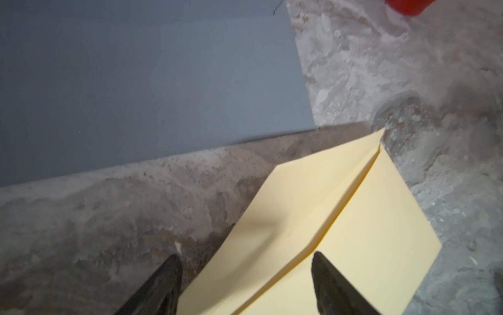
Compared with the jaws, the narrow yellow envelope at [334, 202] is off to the right.
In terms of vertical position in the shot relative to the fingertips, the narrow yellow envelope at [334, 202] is further up.
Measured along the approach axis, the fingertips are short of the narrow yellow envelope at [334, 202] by 4.8 cm.
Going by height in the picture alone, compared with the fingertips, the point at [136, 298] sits lower.
